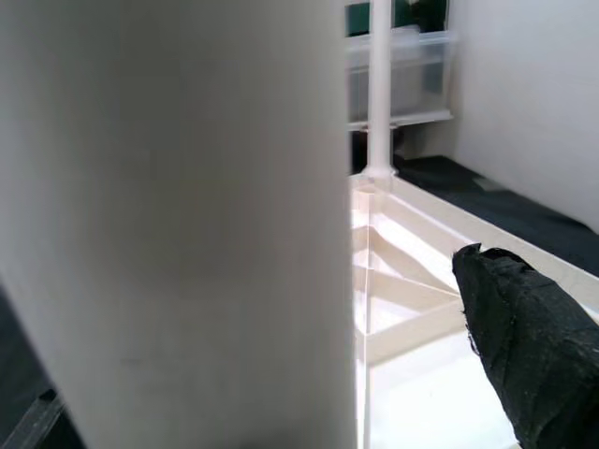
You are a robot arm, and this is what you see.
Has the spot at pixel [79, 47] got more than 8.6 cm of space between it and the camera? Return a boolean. false
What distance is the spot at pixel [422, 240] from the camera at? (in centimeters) approx. 42.3 cm
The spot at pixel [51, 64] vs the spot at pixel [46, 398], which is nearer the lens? the spot at pixel [51, 64]
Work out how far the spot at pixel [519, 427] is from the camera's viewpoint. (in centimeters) approx. 6.7 cm
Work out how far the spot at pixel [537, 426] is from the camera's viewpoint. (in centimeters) approx. 6.3 cm
